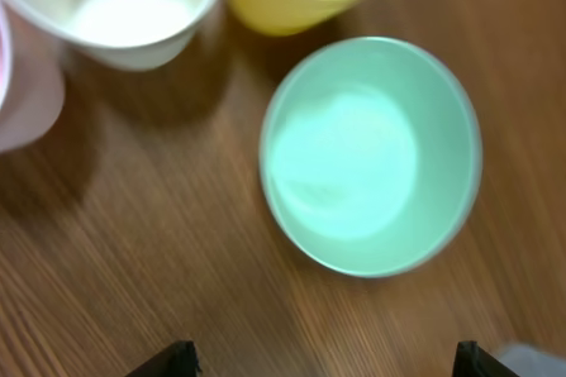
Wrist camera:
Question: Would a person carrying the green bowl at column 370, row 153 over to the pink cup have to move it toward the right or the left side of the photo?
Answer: left

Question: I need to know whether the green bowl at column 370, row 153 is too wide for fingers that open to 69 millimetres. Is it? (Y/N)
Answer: Y

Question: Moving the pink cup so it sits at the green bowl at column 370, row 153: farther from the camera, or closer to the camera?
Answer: farther

